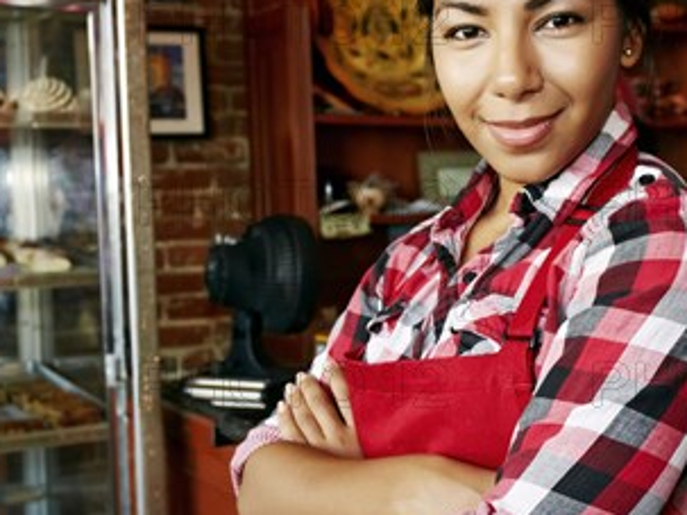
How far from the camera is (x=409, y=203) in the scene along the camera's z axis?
3856 millimetres

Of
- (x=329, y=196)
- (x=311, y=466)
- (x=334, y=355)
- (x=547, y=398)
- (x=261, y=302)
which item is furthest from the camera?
(x=329, y=196)

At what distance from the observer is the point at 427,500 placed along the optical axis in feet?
3.47

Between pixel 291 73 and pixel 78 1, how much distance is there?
0.86 meters

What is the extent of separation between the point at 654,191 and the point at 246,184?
8.66ft

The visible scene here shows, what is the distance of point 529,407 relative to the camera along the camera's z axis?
98 centimetres

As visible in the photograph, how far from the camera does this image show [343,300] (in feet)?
12.6

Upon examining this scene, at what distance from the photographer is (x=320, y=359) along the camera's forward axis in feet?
4.65

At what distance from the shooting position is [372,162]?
152 inches

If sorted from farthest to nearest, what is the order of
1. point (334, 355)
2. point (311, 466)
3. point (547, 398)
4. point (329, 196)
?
1. point (329, 196)
2. point (334, 355)
3. point (311, 466)
4. point (547, 398)

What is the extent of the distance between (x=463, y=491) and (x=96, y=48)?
1999mm

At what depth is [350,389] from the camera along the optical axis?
119 centimetres

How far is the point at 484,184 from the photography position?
131 centimetres

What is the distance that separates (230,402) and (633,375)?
181cm

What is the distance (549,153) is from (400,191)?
9.29ft

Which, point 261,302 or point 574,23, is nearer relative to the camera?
point 574,23

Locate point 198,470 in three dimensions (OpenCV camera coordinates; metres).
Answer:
(-0.36, 0.53, 2.82)

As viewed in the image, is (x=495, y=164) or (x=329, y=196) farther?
(x=329, y=196)

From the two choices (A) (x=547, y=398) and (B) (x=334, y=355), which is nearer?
(A) (x=547, y=398)

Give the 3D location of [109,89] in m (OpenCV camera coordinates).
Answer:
(-0.55, -0.40, 2.71)

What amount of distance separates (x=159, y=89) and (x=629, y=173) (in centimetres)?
253

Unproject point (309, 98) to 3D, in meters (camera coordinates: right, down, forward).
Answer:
(-0.10, -0.47, 3.42)

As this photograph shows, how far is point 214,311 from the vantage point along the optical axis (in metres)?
3.52
